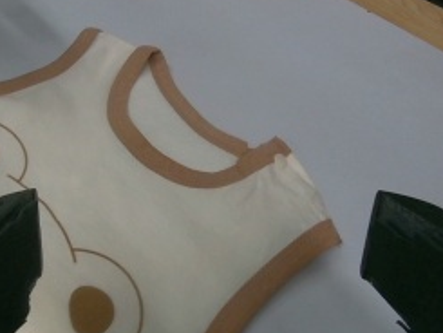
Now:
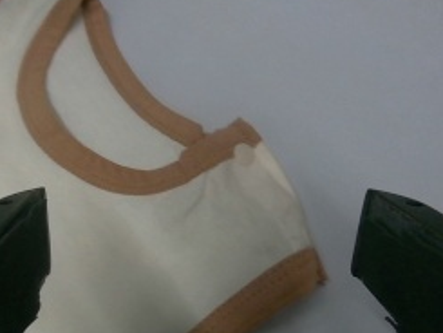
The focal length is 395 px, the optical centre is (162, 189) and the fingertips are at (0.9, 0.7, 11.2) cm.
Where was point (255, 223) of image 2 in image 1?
[293, 204]
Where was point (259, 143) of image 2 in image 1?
[289, 154]
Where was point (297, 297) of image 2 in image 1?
[322, 251]
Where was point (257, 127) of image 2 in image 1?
[288, 143]
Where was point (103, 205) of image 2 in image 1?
[183, 196]
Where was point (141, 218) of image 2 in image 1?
[212, 204]
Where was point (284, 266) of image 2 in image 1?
[311, 233]
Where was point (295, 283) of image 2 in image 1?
[319, 243]
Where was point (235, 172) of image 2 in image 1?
[276, 172]
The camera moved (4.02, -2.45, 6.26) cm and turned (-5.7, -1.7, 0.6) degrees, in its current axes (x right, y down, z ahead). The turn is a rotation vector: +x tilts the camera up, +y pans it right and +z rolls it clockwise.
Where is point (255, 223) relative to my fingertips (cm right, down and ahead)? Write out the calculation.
Same point in image 1: (293, 204)
Lens distortion: small
Without the rotation = (293, 204) rotated by (5.7, 1.7, -0.6) degrees = (306, 163)
Parallax in y = 163 - 223 = -60 px
Pixels from centre = 163 - 189 = -26 px
Depth = (focal length · move down - pixels from centre · move ahead) / parallax = (395 · (-2.45) - (-26) · 6.26) / (-60) = (-967.75 - (-162.76)) / (-60) = -804.99 / (-60) = 13.4 cm
Right of the camera = (x - centre x) · depth / focal length = (255 - 162) · 13.4 / 395 = 3.2 cm
Down from the camera = (y - centre y) · depth / focal length = (223 - 189) · 13.4 / 395 = 1.2 cm
Offset = (right, down, depth) - fingertips = (3.2, 1.2, 13.4) - (0.9, 0.7, 11.2) = (2.3, 0.5, 2.2) cm
Between the fingers? no
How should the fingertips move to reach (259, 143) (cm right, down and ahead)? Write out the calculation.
Same point in image 1: (289, 154)
Lens distortion: small
Without the rotation = (289, 154) rotated by (5.7, 1.7, -0.6) degrees = (303, 112)
Parallax in x = 303 - 259 = 44 px
Pixels from centre = 303 - 162 = 141 px
Depth = (focal length · move right - pixels from centre · move ahead) / parallax = (395 · 4.02 - 141 · 6.26) / 44 = (1587.9 - 882.66) / 44 = 705.24 / 44 = 16.0 cm
Right of the camera = (x - centre x) · depth / focal length = (259 - 162) · 16.0 / 395 = 3.9 cm
Down from the camera = (y - centre y) · depth / focal length = (143 - 189) · 16.0 / 395 = -1.9 cm
Offset = (right, down, depth) - fingertips = (3.9, -1.9, 16.0) - (0.9, 0.7, 11.2) = (3.0, -2.6, 4.8) cm
Between the fingers? no
